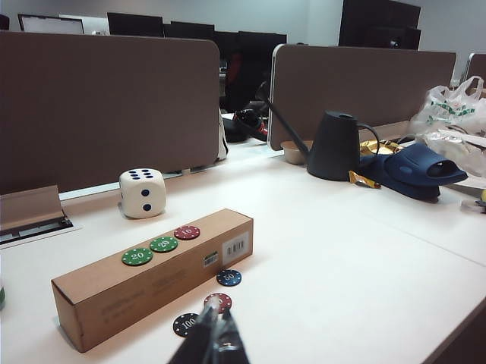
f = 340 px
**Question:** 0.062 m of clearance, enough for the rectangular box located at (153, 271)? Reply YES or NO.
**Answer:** NO

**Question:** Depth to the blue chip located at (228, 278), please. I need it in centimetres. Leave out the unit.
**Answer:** 52.3

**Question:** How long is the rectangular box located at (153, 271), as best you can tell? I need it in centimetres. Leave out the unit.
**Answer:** 29.4

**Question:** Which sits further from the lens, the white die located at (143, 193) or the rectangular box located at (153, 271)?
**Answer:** white die

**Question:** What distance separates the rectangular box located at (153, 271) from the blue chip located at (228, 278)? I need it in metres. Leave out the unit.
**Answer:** 0.128

